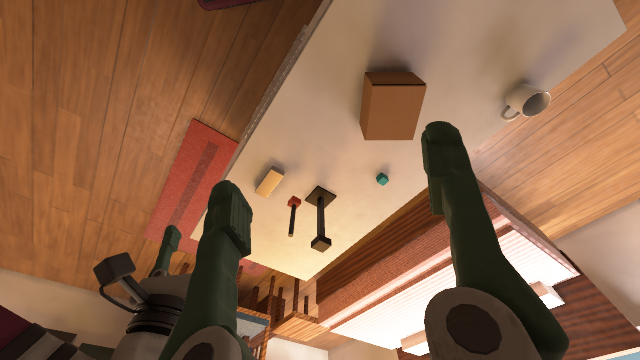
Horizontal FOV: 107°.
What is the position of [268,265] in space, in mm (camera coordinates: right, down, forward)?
(-258, 429, 1204)

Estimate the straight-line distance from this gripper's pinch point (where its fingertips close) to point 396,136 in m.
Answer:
0.56

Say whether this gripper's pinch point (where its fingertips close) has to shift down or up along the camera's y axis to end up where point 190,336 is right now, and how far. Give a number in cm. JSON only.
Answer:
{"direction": "down", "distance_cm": 4.8}

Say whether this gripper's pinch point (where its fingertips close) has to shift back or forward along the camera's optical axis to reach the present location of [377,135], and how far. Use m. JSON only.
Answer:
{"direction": "forward", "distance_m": 0.504}

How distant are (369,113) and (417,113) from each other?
121 mm

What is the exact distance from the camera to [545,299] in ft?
6.02

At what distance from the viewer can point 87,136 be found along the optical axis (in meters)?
1.70

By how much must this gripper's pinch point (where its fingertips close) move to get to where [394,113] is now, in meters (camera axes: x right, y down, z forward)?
(0.183, -0.164, 0.467)

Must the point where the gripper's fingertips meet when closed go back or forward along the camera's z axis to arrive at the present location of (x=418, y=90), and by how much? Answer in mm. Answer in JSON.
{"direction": "forward", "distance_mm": 433}

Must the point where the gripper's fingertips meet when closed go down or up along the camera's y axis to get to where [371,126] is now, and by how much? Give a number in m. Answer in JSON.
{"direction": "up", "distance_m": 0.136}

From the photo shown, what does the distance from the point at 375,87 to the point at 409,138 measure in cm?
17.4

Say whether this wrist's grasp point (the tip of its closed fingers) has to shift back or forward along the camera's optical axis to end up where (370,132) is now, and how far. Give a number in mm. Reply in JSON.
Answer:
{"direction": "forward", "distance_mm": 499}

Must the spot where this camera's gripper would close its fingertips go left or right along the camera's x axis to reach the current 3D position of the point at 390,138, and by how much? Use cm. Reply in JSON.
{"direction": "right", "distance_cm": 18.5}

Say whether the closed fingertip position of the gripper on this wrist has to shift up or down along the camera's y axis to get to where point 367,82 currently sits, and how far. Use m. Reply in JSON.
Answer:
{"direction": "up", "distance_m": 0.246}

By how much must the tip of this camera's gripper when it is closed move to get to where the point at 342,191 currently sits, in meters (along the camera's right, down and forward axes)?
(0.081, 0.047, 0.775)

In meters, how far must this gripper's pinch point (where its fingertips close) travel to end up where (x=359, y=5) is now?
0.59

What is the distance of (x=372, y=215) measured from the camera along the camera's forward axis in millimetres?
991

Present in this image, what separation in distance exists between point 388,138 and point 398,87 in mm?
134

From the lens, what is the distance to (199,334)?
6.5 cm

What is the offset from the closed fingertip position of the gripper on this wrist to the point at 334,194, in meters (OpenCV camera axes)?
(0.051, 0.059, 0.780)
